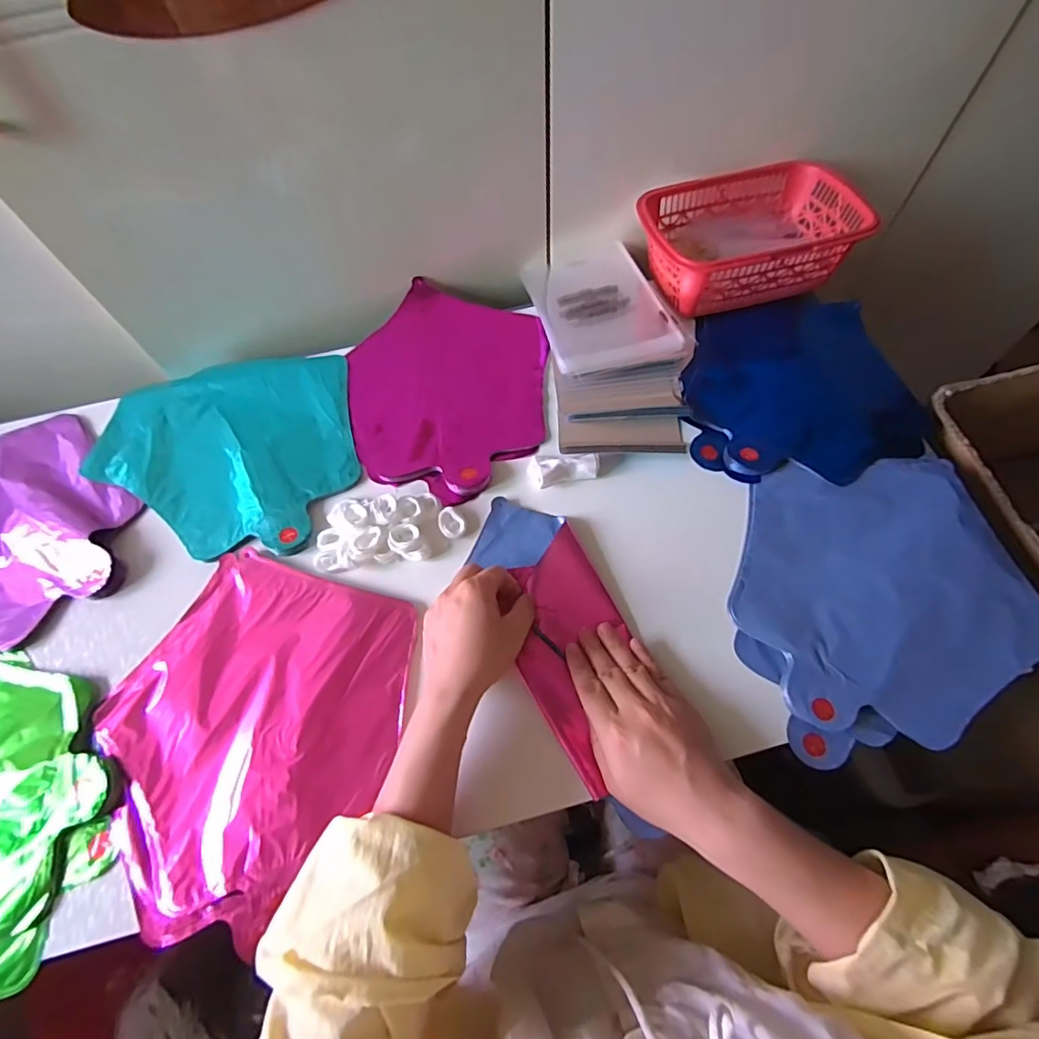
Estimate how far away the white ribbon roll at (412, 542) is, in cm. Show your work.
Opposite edges: (387, 545), (429, 545)
True span ≈ 3.5 cm
Apparent span = 429 - 387 = 42 px
Focal length ≈ 530 px
Depth = focal length * true span / apparent span = 530 * 3.5 / 42 = 44.2 cm
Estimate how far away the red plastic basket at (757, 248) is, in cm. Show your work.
Opposite edges: (648, 265), (877, 213)
True span ≈ 24.8 cm
Apparent span = sqrt((877 - 648)^2 + (265 - 213)^2) = 235 px
Depth = focal length * true span / apparent span = 530 * 24.8 / 235 = 55.9 cm
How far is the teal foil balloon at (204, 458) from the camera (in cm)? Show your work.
Opposite edges: (82, 465), (361, 465)
True span ≈ 27.3 cm
Apparent span = 361 - 82 = 279 px
Depth = focal length * true span / apparent span = 530 * 27.3 / 279 = 51.9 cm
